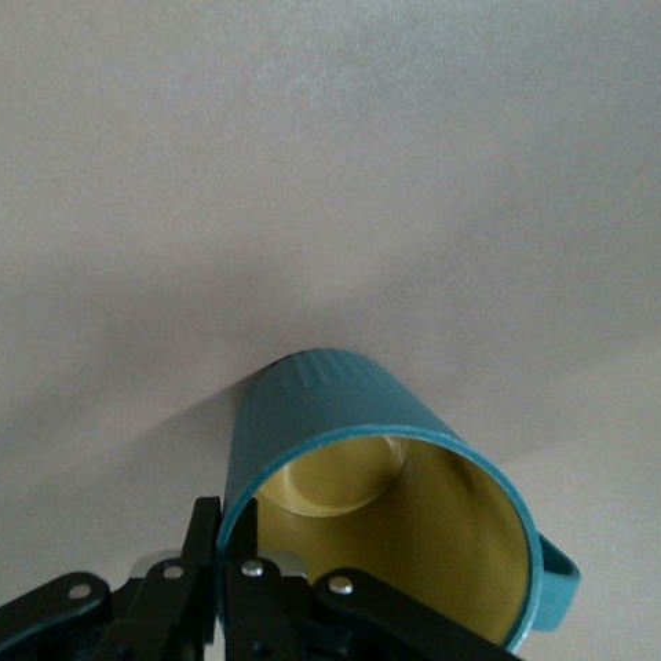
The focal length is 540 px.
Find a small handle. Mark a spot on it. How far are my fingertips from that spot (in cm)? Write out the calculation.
Where the fingertips would meet: at (225, 526), depth ≈ 16.4 cm
Small handle: at (562, 577), depth ≈ 15.9 cm
Forward = object depth - fingertip depth = 15.9 - 16.4 = -0.5 cm
Right of the fingertips ≈ 10.2 cm
Down from the fingertips ≈ 1.4 cm
Total distance = √(forward² + right² + down²) = √((-0.5)² + 10.2² + 1.4²) = 10.3 cm
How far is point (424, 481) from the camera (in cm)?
20.1
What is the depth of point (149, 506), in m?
0.229
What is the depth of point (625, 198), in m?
0.197
